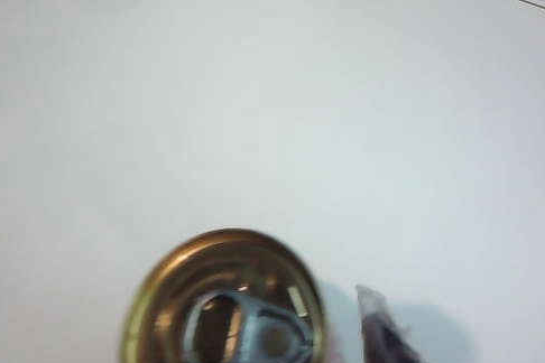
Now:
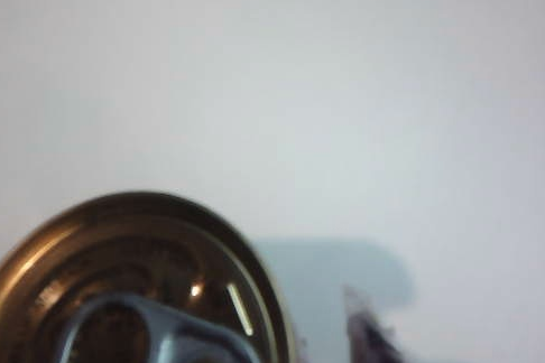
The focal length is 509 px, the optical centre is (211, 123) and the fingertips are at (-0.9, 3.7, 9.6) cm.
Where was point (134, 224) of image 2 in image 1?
[235, 247]
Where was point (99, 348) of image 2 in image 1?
[212, 321]
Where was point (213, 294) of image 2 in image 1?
[280, 292]
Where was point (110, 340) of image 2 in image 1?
[219, 316]
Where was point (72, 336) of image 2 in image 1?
[196, 313]
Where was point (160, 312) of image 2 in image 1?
[249, 301]
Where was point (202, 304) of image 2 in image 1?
[273, 297]
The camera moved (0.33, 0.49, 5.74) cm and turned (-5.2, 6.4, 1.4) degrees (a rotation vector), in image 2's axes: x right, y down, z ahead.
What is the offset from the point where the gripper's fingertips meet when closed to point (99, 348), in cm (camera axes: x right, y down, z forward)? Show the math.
Match in image 1: (212, 321)
Lens distortion: small
Without the rotation = (212, 321) rotated by (5.2, -6.4, -1.4) degrees = (160, 271)
Disparity in y = 271 - 348 = -77 px
Pixels from centre = 271 - 123 = 148 px
Depth = (focal length * move down - pixels from centre * move ahead) / disparity = (509 * 0.49 - 148 * 5.74) / (-77) = (249.41 - 849.52) / (-77) = -600.11 / (-77) = 7.8 cm
Right of the camera = (x - centre x) * depth / focal length = (99 - 211) * 7.8 / 509 = -1.7 cm
Down from the camera = (y - centre y) * depth / focal length = (348 - 123) * 7.8 / 509 = 3.4 cm
From the fingertips = (right, down, depth) - fingertips = (-1.7, 3.4, 7.8) - (-0.9, 3.7, 9.6) = (-0.8, -0.3, -1.8) cm
Would closing now pinch that exact spot? maybe
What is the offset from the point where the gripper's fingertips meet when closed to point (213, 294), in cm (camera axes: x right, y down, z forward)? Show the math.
Match in image 1: (280, 292)
Lens distortion: small
Without the rotation = (280, 292) rotated by (5.2, -6.4, -1.4) degrees = (225, 240)
Disparity in y = 240 - 294 = -54 px
Pixels from centre = 240 - 123 = 117 px
Depth = (focal length * move down - pixels from centre * move ahead) / disparity = (509 * 0.49 - 117 * 5.74) / (-54) = (249.41 - 671.58) / (-54) = -422.17 / (-54) = 7.8 cm
Right of the camera = (x - centre x) * depth / focal length = (213 - 211) * 7.8 / 509 = 0.0 cm
Down from the camera = (y - centre y) * depth / focal length = (294 - 123) * 7.8 / 509 = 2.6 cm
From the fingertips = (right, down, depth) - fingertips = (0.0, 2.6, 7.8) - (-0.9, 3.7, 9.6) = (0.9, -1.1, -1.8) cm
Would closing now pinch that exact spot? no
